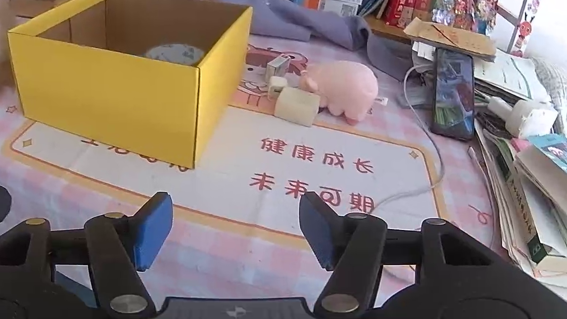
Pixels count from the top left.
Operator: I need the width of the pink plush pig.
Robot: 7.5 centimeters
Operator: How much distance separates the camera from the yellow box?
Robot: 34.5 centimeters
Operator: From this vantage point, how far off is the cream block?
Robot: 46.2 centimeters
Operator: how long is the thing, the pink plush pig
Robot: 10.7 centimeters
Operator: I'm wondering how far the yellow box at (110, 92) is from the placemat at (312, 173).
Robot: 23.4 centimeters
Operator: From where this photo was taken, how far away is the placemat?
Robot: 39.2 centimeters
